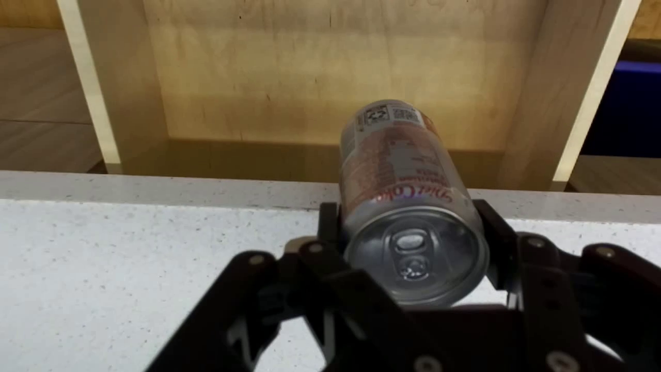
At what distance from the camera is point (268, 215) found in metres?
0.242

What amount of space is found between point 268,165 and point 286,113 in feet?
0.202

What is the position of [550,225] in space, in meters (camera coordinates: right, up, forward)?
(0.139, -0.028, 0.242)

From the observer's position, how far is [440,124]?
37.2 centimetres

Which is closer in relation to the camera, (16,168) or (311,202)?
(311,202)

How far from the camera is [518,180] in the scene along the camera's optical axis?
1.147ft

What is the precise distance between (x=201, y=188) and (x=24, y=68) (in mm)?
566

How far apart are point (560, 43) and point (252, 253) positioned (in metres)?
0.300

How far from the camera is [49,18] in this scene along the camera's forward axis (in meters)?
0.979

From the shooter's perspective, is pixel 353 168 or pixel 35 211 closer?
pixel 353 168

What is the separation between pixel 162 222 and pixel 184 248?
2.4cm

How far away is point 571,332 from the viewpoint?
0.077 meters

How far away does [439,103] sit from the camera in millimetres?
361

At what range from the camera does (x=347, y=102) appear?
362mm

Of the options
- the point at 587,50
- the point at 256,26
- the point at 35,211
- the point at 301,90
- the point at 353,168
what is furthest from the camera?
the point at 301,90

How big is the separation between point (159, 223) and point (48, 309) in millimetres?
133

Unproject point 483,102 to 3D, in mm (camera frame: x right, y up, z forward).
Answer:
(142, 76, 360)

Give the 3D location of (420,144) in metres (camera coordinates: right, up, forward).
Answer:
(0.039, 0.017, 0.170)

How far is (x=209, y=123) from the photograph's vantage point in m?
0.375

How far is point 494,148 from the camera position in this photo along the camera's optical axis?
38.5cm

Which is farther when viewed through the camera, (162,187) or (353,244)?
(162,187)

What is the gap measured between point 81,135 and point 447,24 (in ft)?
1.253

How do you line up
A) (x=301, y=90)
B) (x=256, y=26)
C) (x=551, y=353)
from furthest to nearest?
(x=301, y=90)
(x=256, y=26)
(x=551, y=353)
